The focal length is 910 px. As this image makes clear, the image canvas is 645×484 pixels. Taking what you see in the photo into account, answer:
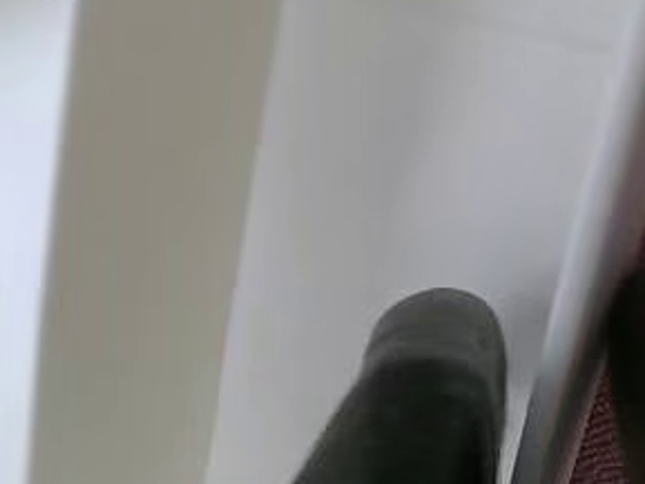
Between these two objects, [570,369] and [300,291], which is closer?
[570,369]

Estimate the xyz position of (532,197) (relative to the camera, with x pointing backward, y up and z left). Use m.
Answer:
(-0.121, 0.006, -0.028)

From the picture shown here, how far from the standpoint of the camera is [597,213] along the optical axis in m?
0.105

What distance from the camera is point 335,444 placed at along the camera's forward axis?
71 mm

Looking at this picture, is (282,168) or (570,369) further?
(282,168)

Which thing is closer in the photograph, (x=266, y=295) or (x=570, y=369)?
(x=570, y=369)

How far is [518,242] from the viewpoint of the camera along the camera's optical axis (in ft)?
0.401

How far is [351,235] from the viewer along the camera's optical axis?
0.478ft

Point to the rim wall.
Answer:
(639, 119)

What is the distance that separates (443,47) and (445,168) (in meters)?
0.017

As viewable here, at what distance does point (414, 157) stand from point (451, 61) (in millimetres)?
16

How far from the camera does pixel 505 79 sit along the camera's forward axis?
0.409ft

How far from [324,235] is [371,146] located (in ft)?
0.056

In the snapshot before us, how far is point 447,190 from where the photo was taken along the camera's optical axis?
13.3 cm

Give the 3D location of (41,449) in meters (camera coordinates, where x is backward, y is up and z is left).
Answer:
(-0.149, -0.032, 0.043)

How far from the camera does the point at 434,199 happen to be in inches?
5.29

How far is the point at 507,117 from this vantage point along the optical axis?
0.125m

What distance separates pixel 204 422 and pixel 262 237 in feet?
0.117
